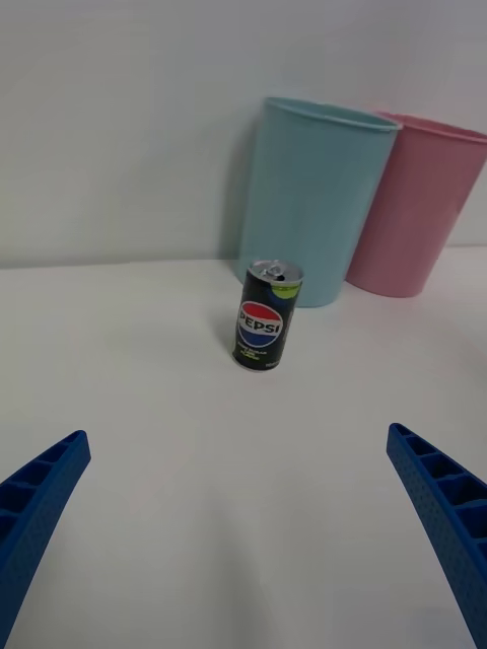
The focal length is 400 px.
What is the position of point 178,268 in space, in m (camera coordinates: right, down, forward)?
(-0.088, -0.081, 0.552)

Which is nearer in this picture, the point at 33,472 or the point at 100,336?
the point at 33,472

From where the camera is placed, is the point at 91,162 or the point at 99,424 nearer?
the point at 99,424

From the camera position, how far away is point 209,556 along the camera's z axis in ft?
0.782

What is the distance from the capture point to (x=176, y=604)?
0.215m

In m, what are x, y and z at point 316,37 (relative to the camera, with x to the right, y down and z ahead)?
(0.089, -0.349, 0.476)

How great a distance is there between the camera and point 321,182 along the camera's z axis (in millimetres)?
425

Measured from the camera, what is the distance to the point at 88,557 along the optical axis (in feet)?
0.748

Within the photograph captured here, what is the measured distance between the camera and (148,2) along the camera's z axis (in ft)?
1.312

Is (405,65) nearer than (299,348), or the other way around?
(299,348)

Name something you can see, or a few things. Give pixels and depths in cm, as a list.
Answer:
- can (265, 330): 36.7 cm

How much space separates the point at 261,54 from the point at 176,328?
33.7 cm

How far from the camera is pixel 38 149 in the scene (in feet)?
1.430

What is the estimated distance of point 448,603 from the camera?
238 millimetres

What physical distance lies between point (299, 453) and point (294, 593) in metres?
0.103

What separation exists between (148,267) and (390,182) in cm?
33.4

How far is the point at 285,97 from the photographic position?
498mm

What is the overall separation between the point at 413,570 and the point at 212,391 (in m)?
0.200
